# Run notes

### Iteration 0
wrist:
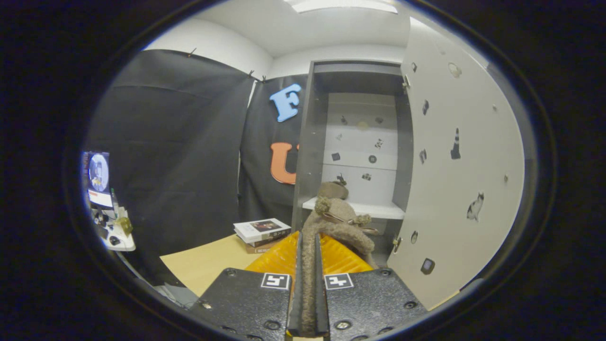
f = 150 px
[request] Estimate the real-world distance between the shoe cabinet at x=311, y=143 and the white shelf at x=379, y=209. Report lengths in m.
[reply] 0.348
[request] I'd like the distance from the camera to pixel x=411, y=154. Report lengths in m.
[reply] 0.417

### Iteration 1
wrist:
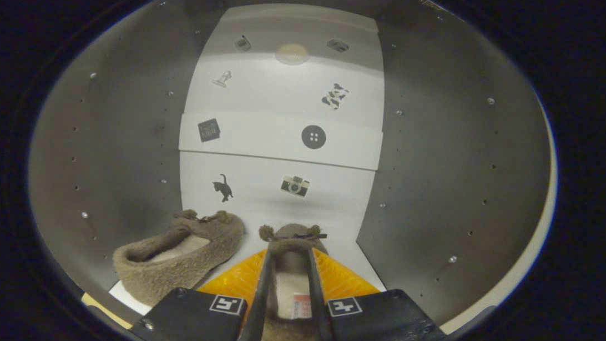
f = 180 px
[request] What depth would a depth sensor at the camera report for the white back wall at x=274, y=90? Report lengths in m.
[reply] 0.263
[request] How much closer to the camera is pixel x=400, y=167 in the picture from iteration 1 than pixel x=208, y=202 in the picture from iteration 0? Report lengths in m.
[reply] 0.674
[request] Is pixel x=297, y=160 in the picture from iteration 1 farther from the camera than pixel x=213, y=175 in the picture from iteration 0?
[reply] no
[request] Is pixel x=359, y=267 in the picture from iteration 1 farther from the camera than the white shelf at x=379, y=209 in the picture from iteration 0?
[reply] no
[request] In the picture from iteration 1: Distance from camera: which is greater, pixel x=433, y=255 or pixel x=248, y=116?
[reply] pixel x=248, y=116
